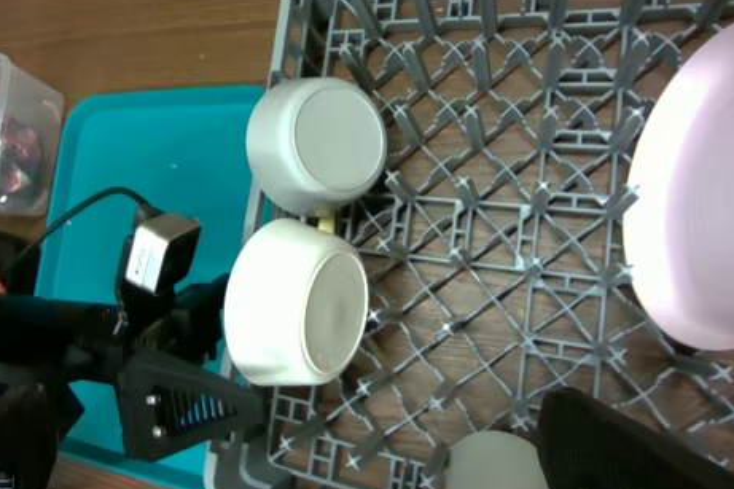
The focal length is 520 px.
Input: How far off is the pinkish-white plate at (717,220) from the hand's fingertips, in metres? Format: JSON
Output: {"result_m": 0.328}
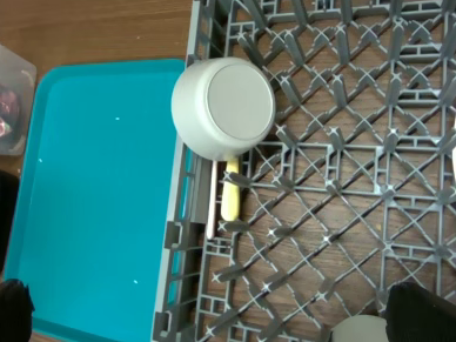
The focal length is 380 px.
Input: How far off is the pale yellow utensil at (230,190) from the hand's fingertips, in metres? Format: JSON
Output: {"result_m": 0.356}
